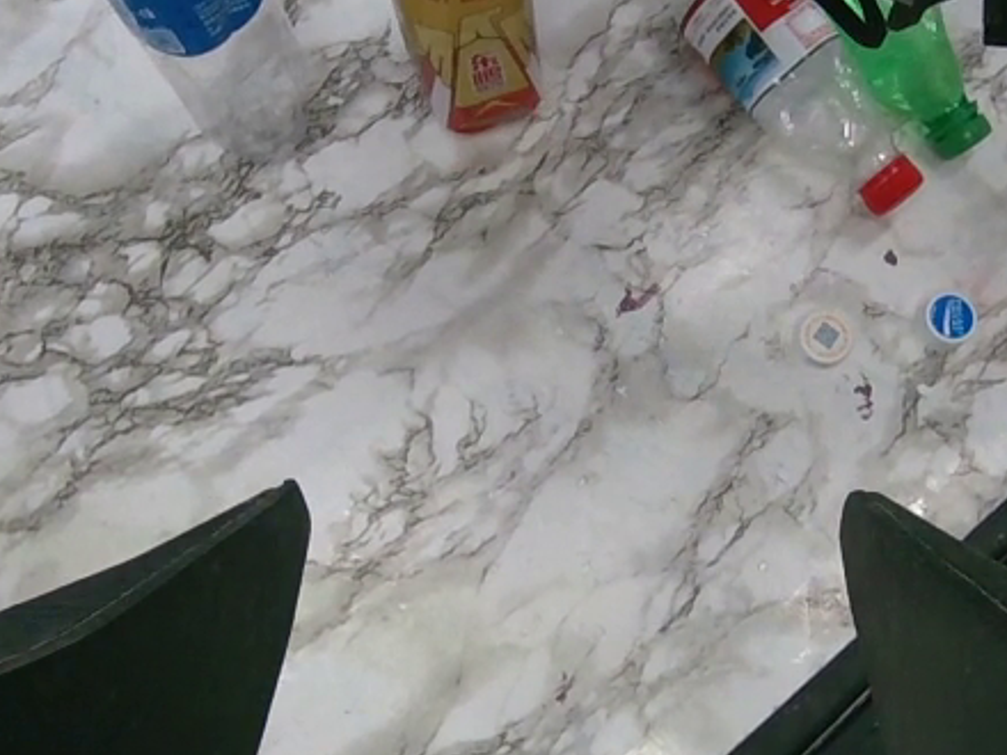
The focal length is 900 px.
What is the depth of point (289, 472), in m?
0.448
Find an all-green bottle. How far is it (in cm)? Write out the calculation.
Pixel: (914, 76)
Edge pixels: (880, 104), (959, 69)
Size in pixels = sqrt((959 - 880)^2 + (104 - 69)^2) = 86 px
Real size ≈ 4.6 cm
Distance from the camera = focal length * real size / size in pixels = 900 * 4.6 / 86 = 48.1 cm
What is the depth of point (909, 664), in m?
0.116
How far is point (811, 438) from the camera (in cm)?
47.8
